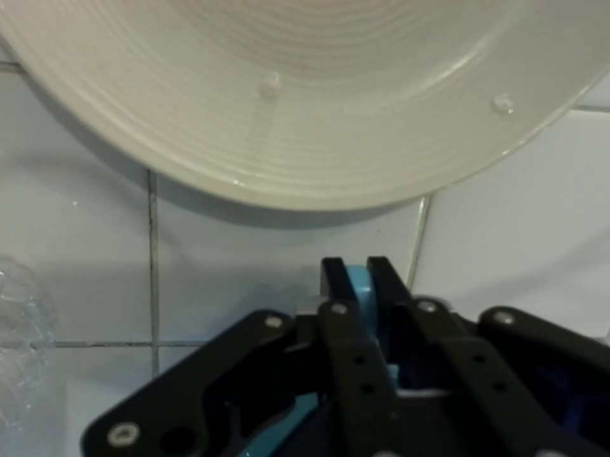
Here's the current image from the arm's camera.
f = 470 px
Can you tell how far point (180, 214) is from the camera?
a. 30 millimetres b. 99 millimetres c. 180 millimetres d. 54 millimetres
c
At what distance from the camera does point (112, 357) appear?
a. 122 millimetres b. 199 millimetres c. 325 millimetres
b
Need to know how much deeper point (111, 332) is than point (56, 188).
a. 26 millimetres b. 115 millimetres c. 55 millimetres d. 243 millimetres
a
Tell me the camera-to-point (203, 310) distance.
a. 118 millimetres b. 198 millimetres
b
